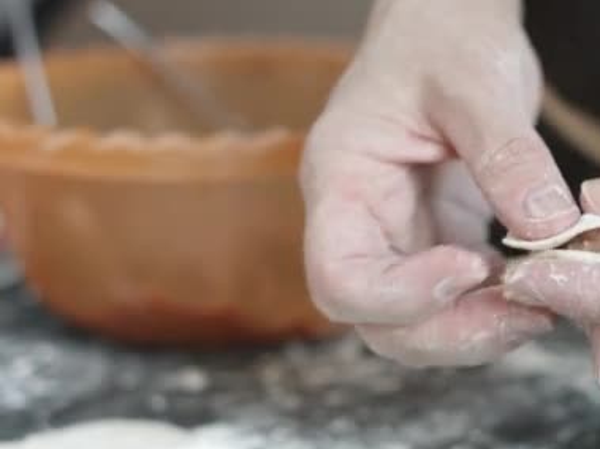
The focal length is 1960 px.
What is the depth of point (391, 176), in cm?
66.0
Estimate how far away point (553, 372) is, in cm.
77.2
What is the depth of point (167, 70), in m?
0.92
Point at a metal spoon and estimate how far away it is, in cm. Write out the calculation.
Position in the image: (162, 64)
Edge pixels: (91, 3), (249, 127)
Apparent size = √((249 − 91)² + (127 − 3)²) = 201 px
True size ≈ 9.6 cm
Distance from the camera = focal length × true size / apparent size = 1960 × 9.6 / 201 = 93.6 cm
